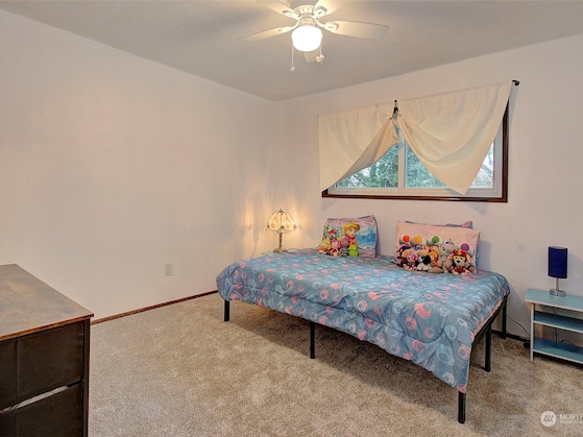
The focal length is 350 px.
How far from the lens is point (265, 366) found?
235 cm

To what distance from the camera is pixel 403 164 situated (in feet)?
11.8

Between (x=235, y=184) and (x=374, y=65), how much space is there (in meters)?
1.98

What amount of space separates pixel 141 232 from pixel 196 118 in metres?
1.33

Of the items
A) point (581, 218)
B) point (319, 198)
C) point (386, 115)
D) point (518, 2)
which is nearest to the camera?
point (518, 2)

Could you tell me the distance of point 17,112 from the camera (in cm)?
247

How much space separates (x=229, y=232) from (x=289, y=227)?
0.74 meters

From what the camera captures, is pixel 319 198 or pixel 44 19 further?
pixel 319 198

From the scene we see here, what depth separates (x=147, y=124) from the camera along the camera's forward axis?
3.25 m

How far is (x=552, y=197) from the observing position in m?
2.73

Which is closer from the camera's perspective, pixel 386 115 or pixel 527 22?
pixel 527 22

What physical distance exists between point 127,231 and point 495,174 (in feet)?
10.9

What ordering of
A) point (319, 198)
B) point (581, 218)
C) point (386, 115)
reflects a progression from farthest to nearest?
point (319, 198)
point (386, 115)
point (581, 218)

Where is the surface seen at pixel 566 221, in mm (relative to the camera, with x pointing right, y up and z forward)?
(2089, -23, 2677)

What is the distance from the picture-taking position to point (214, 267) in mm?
3971

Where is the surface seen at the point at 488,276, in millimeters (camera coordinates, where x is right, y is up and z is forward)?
(1512, -448, 2692)

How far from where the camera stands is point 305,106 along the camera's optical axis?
427cm

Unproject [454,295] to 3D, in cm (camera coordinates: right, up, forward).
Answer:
(102, -48, 219)

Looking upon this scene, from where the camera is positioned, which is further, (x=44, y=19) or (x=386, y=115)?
(x=386, y=115)

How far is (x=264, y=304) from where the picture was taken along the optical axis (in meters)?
2.73

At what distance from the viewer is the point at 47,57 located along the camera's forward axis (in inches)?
102

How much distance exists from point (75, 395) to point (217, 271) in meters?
2.86

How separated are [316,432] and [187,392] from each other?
0.80 m
